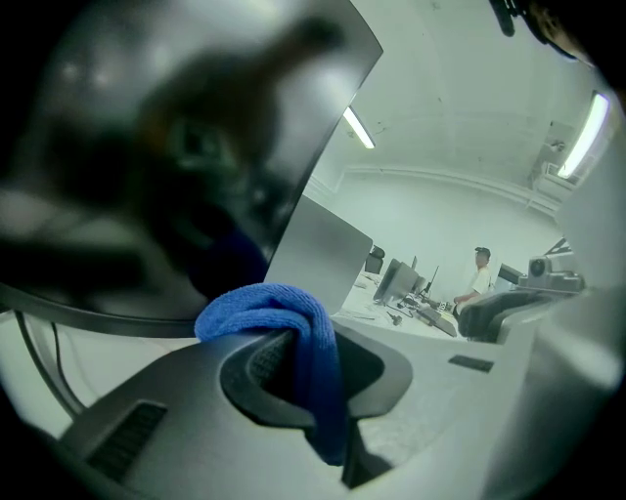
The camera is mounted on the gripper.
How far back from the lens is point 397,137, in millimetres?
About 2335 millimetres

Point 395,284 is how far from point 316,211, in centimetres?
About 72.6 centimetres

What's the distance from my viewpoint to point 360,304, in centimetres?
About 61.1 centimetres

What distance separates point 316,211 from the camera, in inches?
About 9.8 inches

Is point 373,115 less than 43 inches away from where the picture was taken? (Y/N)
N

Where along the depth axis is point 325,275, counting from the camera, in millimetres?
About 323 millimetres

